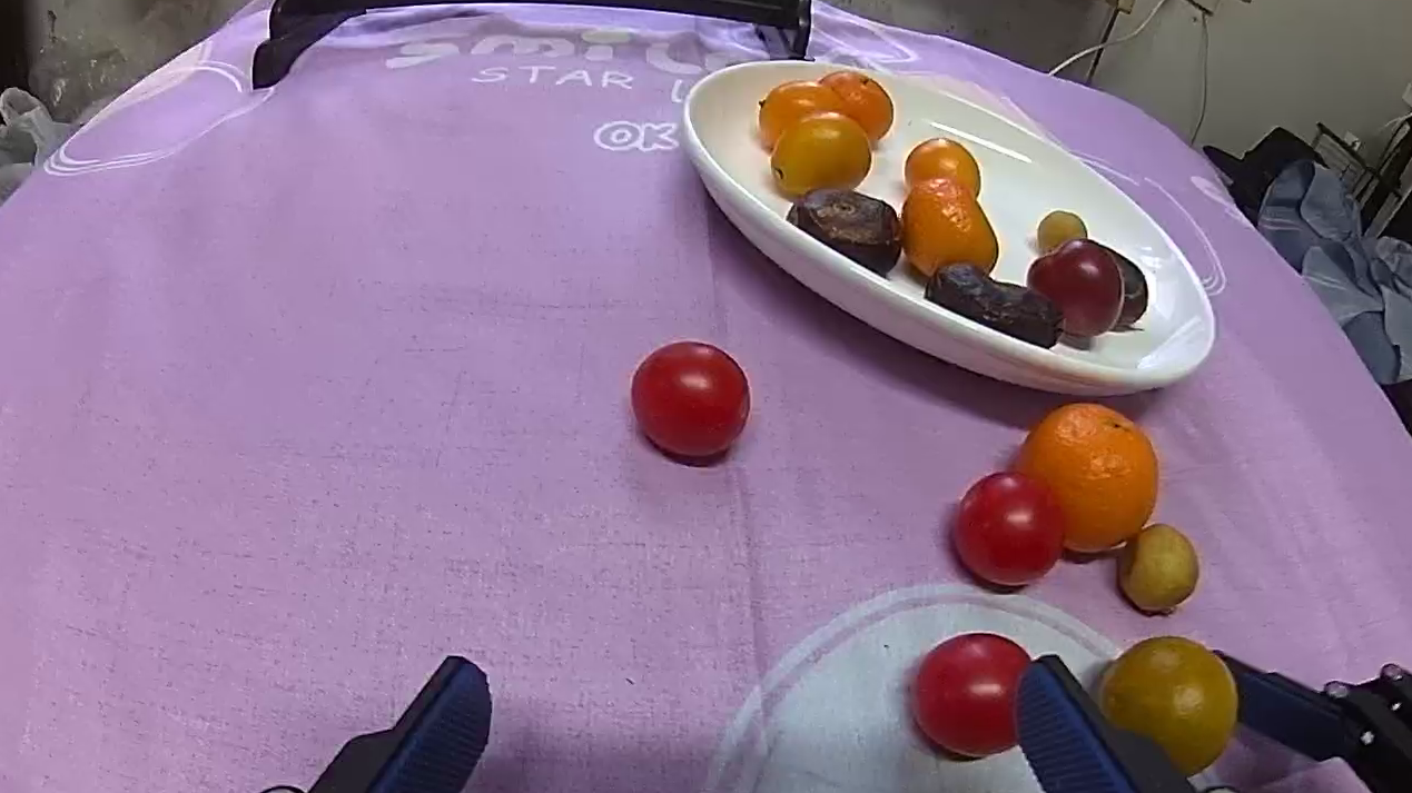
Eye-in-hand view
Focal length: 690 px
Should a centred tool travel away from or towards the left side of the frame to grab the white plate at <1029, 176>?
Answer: Away from
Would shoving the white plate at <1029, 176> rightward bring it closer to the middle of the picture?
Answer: No
